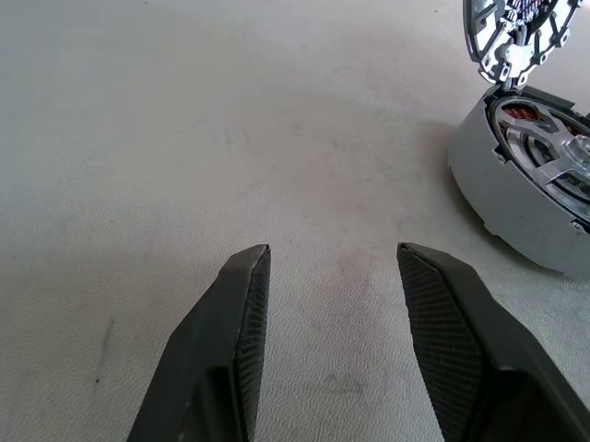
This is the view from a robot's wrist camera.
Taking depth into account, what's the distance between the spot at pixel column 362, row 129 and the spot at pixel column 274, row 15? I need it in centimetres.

About 9.4 cm.

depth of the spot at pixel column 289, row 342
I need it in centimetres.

Estimated at 10.1 cm.

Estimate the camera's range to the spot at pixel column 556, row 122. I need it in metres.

Its depth is about 0.156 m.

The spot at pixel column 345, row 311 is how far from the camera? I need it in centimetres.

Maybe 11.0 cm.

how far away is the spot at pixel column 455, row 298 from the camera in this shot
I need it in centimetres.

Roughly 6.9 cm from the viewpoint.

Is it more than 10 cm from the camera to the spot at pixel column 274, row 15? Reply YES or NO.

YES.

